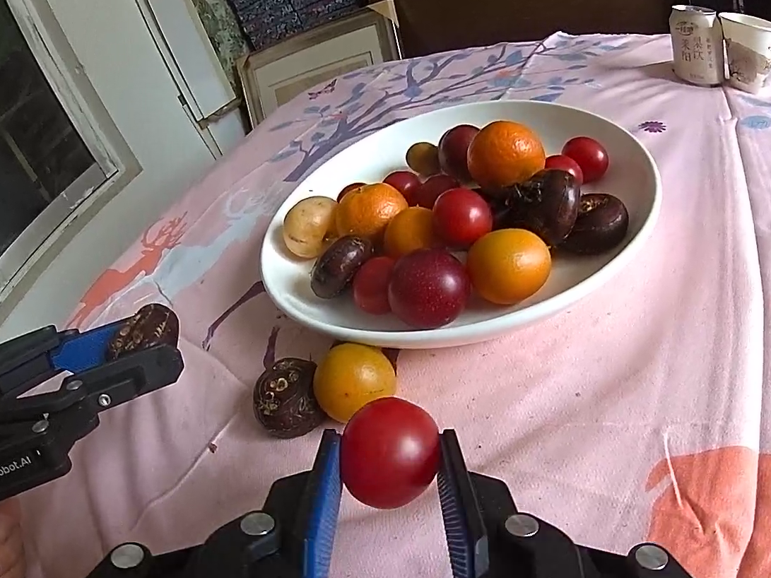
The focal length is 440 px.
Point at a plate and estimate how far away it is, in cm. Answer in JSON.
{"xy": [374, 156], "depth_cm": 34.6}
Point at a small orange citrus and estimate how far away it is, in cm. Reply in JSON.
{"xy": [503, 156], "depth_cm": 21.6}
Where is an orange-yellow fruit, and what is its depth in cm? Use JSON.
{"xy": [366, 210], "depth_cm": 25.0}
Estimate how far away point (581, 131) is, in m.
0.272
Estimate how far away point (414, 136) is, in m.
0.346
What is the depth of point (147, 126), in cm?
118.2
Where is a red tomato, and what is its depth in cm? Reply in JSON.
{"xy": [389, 443], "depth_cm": 11.2}
